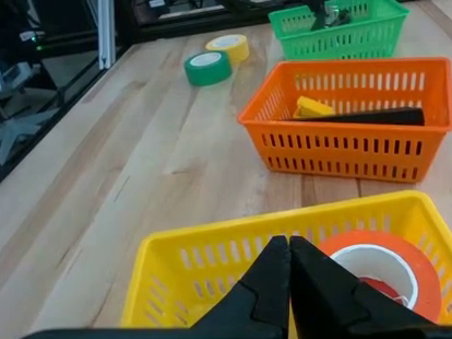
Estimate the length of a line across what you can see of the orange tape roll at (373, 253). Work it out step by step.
Physical size ≈ 5.0 cm
Edges: (342, 234), (440, 295)
Size in pixels = √((440 - 342)² + (295 - 234)²) = 115 px
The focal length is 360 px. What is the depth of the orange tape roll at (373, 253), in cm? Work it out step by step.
Distance = focal length · physical size / size in pixels = 360 · 5.0 / 115 = 15.7 cm
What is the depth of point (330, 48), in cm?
41.6
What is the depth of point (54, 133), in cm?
43.9
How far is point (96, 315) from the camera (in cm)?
22.7
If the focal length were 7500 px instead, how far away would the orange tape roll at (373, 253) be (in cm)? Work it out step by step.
Distance = focal length · physical size / size in pixels = 7500 · 5.0 / 115 = 326.1 cm
